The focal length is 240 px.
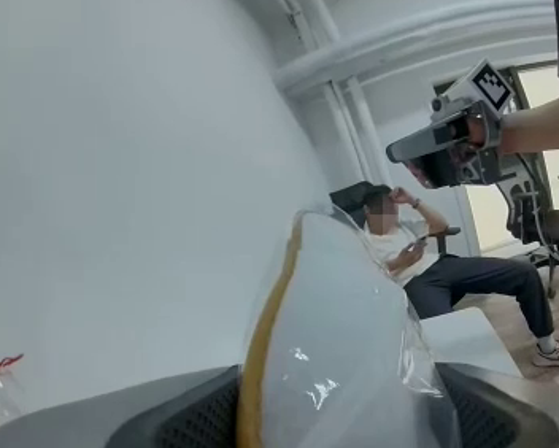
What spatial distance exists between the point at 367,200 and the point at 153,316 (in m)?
1.218

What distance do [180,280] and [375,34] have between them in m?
1.792

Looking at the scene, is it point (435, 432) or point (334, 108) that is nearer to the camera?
point (435, 432)

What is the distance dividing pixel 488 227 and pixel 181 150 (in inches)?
91.96

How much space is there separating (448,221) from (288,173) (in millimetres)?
1372

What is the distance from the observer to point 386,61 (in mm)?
1546

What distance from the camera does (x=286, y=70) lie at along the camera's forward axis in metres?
1.638

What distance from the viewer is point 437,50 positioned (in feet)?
4.947

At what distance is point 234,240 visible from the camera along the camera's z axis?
0.782 metres

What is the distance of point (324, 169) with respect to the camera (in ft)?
6.896

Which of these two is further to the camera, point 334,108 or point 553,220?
point 334,108

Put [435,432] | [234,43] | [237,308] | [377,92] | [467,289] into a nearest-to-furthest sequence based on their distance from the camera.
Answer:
1. [435,432]
2. [237,308]
3. [467,289]
4. [234,43]
5. [377,92]

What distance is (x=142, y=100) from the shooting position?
1.992ft

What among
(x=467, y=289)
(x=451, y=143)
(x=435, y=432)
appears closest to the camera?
(x=435, y=432)

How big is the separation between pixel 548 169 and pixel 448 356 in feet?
7.962

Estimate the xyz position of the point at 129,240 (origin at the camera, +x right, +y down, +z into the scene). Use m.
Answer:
(-0.311, 0.028, 0.480)

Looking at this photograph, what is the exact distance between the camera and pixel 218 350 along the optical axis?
56.5 centimetres

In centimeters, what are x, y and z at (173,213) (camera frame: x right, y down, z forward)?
(-26.7, -2.8, 61.0)

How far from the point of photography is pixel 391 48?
1.387 meters

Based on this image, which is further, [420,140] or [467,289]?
[467,289]

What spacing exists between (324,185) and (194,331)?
5.644 feet

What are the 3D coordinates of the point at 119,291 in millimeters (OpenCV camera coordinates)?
(-307, 118, 424)

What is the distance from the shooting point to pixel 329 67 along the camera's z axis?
1573 mm
